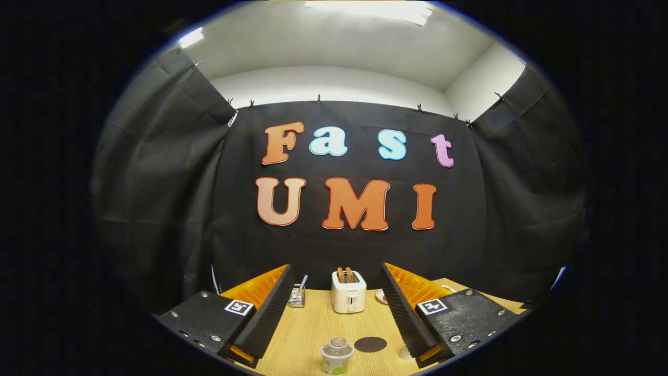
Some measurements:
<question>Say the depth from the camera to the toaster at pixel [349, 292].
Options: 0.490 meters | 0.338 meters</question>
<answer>0.490 meters</answer>
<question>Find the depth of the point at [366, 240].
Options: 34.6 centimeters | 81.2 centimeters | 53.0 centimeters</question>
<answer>81.2 centimeters</answer>
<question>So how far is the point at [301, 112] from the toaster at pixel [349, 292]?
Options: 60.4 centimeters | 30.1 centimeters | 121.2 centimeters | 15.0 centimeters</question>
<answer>121.2 centimeters</answer>
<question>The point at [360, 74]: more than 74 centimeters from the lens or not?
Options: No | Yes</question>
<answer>Yes</answer>
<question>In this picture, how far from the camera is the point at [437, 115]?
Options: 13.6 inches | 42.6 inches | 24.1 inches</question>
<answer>42.6 inches</answer>
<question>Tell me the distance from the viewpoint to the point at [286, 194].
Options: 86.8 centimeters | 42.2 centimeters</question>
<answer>86.8 centimeters</answer>
